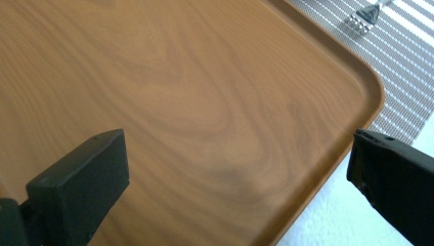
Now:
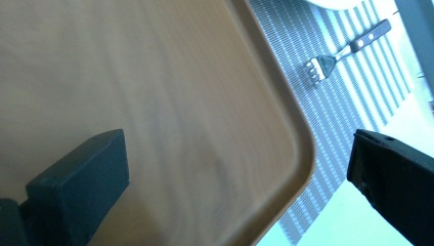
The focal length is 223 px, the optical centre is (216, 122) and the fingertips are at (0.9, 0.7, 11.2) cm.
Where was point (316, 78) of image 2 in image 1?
[363, 27]
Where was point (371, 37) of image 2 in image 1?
out of view
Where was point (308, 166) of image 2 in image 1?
[377, 95]
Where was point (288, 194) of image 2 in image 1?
[362, 120]
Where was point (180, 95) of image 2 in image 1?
[246, 66]
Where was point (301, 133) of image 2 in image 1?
[360, 71]
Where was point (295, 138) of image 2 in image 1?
[356, 78]
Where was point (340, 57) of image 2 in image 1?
[383, 4]
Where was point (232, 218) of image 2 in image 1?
[316, 147]
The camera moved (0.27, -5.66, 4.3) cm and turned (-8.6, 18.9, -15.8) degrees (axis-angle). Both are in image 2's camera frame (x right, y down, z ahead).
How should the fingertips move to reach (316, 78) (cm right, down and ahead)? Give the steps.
Same point in image 1: (363, 27)
Lens distortion: small
Without the rotation = (363, 27) rotated by (8.6, -18.9, 15.8) degrees = (301, 35)
Parallax in y = 35 - 78 = -43 px
Pixels from centre = 35 - 122 = -87 px
Depth = (focal length * move down - pixels from centre * move ahead) / parallax = (223 * (-5.66) - (-87) * 4.3) / (-43) = (-1262.18 - (-374.1)) / (-43) = -888.08 / (-43) = 20.7 cm
Right of the camera = (x - centre x) * depth / focal length = (316 - 216) * 20.7 / 223 = 9.3 cm
Down from the camera = (y - centre y) * depth / focal length = (78 - 122) * 20.7 / 223 = -4.1 cm
Offset = (right, down, depth) - fingertips = (9.3, -4.1, 20.7) - (0.9, 0.7, 11.2) = (8.4, -4.8, 9.5) cm
Between the fingers? no
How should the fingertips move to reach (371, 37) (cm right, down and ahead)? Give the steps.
Same point in image 1: out of view, so can't triangulate
Estimated depth ≈ 25.6 cm
Right of the camera ≈ 17.9 cm
Down from the camera ≈ -9.9 cm
Offset = (right, down, depth) - fingertips = (17.9, -9.9, 25.6) - (0.9, 0.7, 11.2) = (17.0, -10.6, 14.4) cm
Between the fingers? no
